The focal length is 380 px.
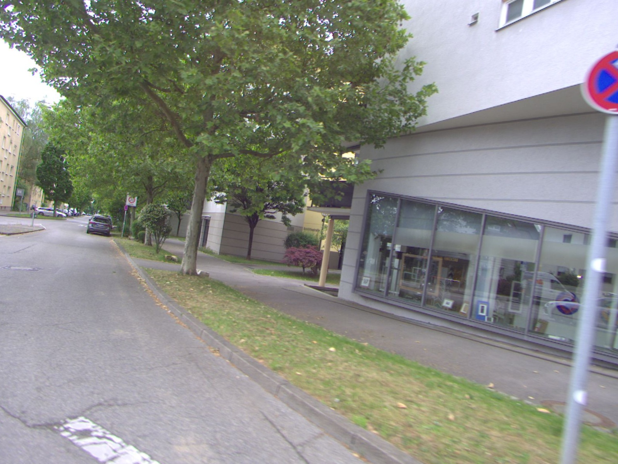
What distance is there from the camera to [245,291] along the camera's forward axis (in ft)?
39.0

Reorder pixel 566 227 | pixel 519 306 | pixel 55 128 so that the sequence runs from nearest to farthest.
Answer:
pixel 566 227 → pixel 519 306 → pixel 55 128

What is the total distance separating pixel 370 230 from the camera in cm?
1284

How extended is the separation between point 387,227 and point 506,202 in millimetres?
3500

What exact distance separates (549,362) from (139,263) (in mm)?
13173

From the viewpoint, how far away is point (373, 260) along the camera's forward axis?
12869 millimetres

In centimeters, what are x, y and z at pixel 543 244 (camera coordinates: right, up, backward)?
(523, -28, -887)

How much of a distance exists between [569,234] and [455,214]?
2.62 m

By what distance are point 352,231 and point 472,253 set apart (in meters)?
4.50

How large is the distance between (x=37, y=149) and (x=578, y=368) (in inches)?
3189

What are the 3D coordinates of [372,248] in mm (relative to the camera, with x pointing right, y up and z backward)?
(2123, -544, -12942)

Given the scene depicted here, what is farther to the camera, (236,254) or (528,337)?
(236,254)

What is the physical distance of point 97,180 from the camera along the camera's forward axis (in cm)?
3514

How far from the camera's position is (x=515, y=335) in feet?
29.4

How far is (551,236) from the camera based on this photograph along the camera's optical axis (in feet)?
29.7

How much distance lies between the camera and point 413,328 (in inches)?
372

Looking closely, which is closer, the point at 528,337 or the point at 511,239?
the point at 528,337

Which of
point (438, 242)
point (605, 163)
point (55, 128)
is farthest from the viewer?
point (55, 128)

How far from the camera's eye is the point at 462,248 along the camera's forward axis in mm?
10093

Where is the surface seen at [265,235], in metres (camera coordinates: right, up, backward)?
(-3.43, -0.30, -29.62)

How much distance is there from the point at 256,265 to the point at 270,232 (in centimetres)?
701

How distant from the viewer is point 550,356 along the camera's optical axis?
8523 millimetres

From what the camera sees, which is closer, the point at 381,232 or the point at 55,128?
the point at 381,232
